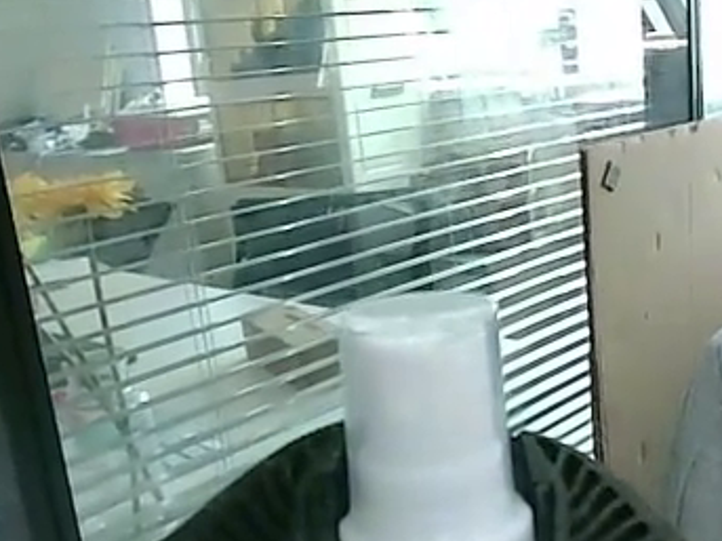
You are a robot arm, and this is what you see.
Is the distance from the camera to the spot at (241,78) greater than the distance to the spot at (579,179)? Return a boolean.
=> false
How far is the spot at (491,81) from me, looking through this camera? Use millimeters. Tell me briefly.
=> 874 millimetres, roughly.
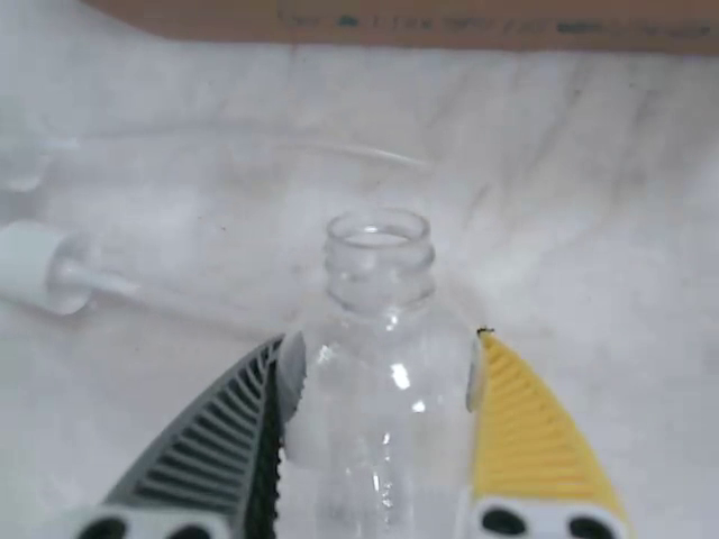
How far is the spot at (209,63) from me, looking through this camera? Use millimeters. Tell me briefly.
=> 125 millimetres, roughly.
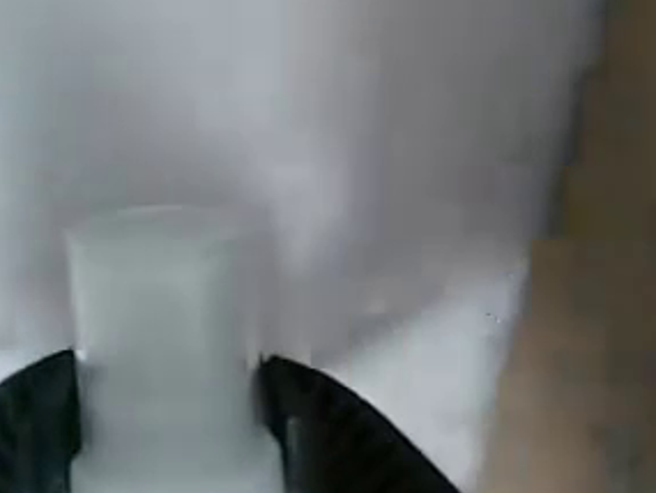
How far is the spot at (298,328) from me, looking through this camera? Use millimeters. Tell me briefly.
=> 142 millimetres, roughly.
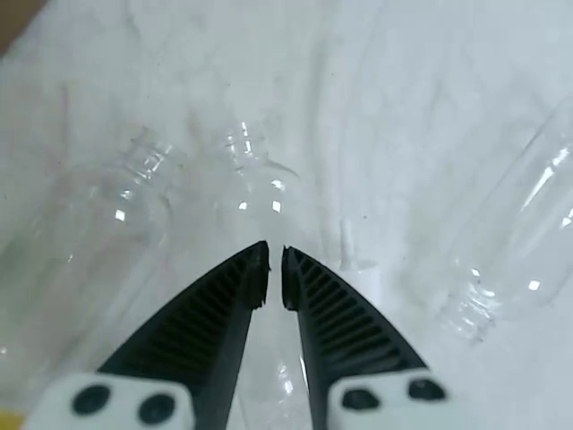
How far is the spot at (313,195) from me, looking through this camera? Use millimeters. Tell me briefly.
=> 165 millimetres, roughly.
